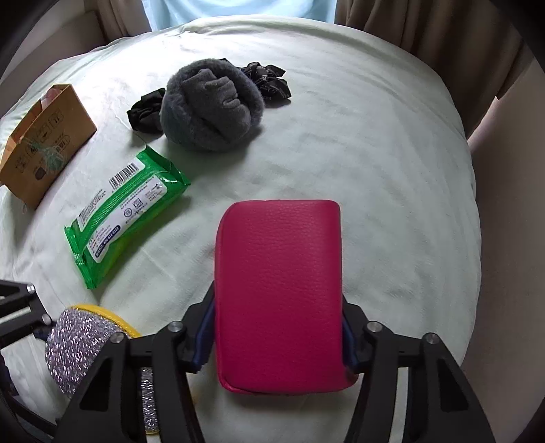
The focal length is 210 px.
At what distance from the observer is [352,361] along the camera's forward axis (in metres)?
0.065

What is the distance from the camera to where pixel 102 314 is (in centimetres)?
9.7

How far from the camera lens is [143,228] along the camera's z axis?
132 mm

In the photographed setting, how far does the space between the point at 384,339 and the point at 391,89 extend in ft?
1.062

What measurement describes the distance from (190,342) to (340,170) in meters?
0.148

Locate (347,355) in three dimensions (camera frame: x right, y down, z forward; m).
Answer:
(0.030, 0.050, 0.070)

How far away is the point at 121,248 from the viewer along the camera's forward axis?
0.120 m

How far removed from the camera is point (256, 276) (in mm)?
87

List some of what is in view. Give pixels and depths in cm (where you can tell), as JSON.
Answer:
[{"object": "pink leather pouch", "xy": [278, 266], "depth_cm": 8.7}, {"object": "cardboard box", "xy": [44, 143]}]

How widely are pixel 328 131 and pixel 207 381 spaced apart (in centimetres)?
21.3

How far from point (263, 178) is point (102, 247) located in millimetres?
126

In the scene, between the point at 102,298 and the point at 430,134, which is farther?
the point at 430,134

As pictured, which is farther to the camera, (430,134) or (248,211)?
(430,134)

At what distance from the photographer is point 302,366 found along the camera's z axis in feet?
0.238

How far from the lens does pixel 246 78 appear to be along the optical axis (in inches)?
5.51

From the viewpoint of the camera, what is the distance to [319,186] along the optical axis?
14.4 cm

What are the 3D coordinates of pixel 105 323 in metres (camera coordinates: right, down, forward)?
(-0.109, 0.059, 0.094)
